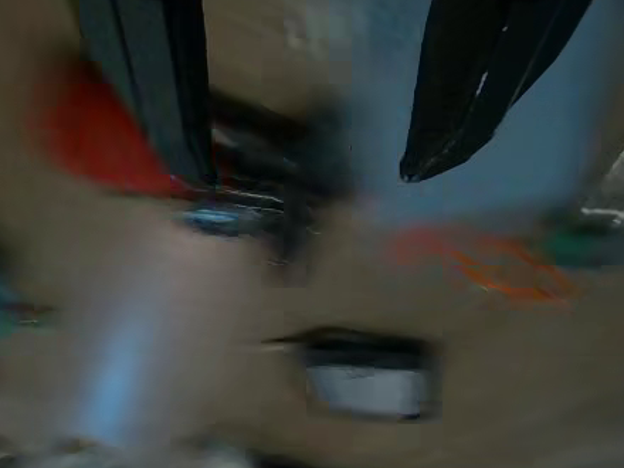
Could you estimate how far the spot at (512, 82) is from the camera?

7.9 cm

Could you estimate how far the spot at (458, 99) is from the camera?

8.5 cm

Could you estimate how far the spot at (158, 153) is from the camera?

9.2 cm

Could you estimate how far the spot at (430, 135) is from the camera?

9.7 cm

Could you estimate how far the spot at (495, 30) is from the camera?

7.2 cm

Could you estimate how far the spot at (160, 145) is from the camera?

8.9 cm

